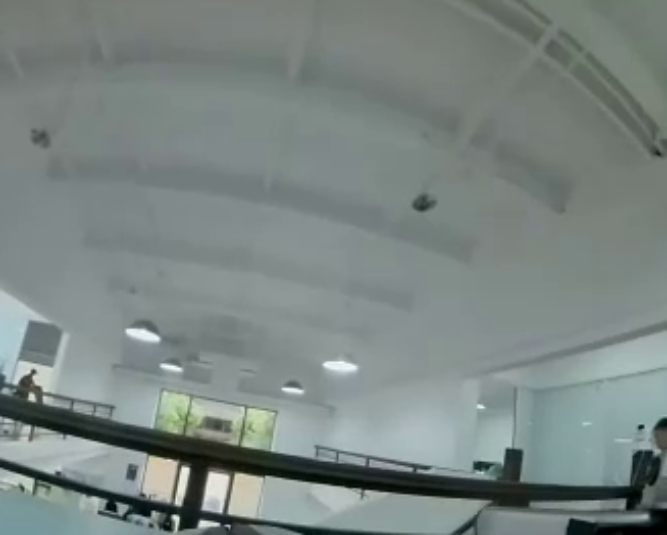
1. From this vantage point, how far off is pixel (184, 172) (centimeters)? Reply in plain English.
The distance from the camera to pixel (184, 172) is 344.4 centimeters.
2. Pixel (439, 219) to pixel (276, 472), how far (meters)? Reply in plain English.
The straight-line distance between pixel (439, 219) and pixel (276, 472) is 3.671 meters.
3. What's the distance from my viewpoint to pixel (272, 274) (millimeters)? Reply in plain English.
Pixel (272, 274) has a depth from the camera of 5094 millimeters.
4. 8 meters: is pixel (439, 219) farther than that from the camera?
Nope
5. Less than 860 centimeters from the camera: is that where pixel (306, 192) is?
Yep
